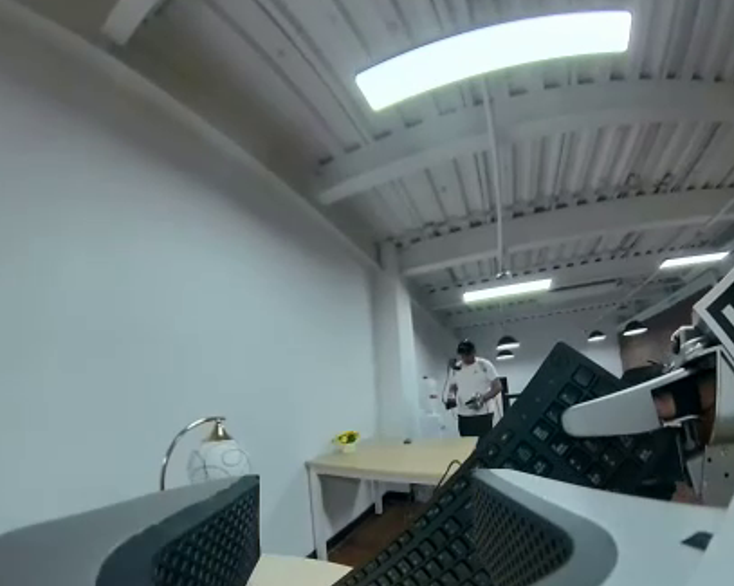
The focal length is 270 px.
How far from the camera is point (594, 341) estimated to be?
4561 mm

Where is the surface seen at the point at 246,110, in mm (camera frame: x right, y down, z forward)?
(-730, -1142, 1499)

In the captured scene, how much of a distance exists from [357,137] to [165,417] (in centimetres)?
209.7

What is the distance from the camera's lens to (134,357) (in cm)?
84.6

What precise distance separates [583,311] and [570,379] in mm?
6363

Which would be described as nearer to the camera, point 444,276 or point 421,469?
point 421,469

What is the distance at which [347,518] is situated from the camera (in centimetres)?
180.7

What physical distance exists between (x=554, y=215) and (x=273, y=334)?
10.294 feet

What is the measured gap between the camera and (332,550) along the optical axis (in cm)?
150.3

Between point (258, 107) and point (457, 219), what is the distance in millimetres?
2233

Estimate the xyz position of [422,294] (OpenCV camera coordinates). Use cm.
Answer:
(101.1, 2.0, 489.6)

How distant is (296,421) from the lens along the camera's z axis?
1.60 meters

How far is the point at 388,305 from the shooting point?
3.06 metres

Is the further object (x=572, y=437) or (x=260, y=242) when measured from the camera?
(x=260, y=242)

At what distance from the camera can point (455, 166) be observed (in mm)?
2248

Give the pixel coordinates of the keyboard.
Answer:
[448,577]

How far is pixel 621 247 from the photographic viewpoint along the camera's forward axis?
11.219ft

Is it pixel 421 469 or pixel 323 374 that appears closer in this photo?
pixel 421 469
